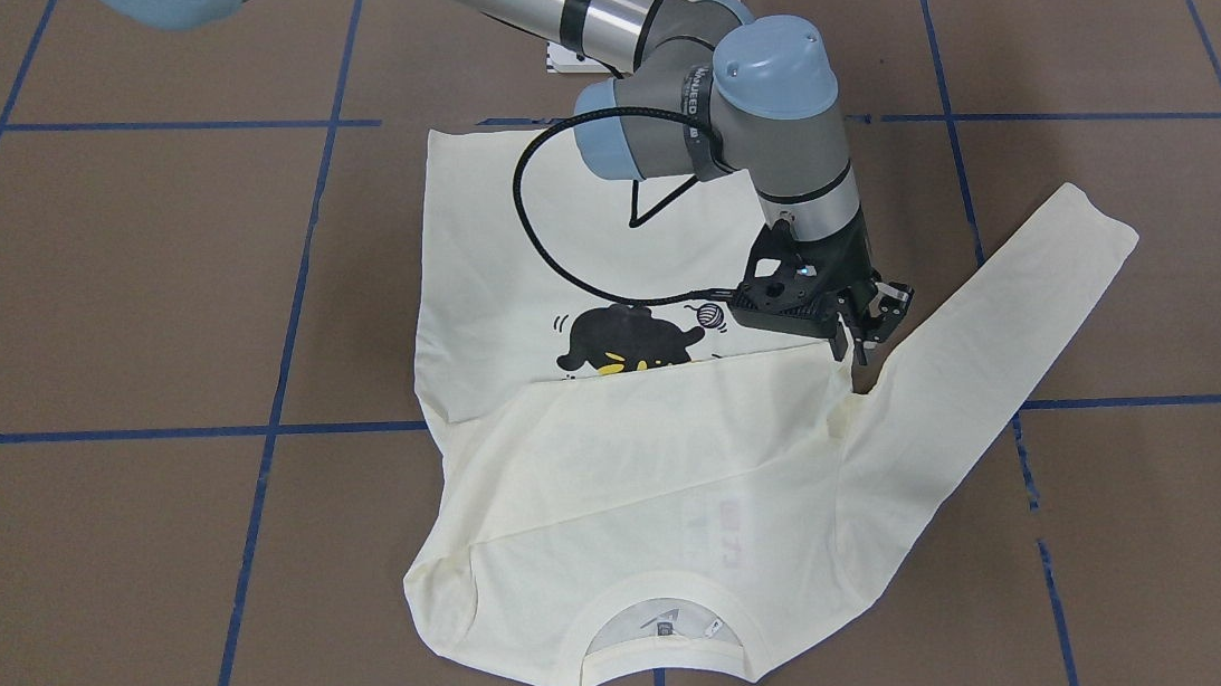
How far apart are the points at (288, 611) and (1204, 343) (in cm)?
102.7
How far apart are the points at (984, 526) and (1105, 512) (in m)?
0.131
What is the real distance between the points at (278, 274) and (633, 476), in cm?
47.3
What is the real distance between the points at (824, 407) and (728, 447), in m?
0.111
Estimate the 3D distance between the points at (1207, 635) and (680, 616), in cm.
52.3
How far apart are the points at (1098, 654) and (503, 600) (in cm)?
58.3
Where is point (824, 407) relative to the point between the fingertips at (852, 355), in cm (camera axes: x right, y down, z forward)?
-1.4, 5.9, 8.3
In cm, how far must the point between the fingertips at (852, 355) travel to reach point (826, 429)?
12.8
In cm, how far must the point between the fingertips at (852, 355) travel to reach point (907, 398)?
14.8
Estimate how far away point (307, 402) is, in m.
0.818
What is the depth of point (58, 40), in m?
1.001
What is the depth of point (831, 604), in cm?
75.7
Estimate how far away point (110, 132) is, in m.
0.955
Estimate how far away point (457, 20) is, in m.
1.058
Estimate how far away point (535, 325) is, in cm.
86.7
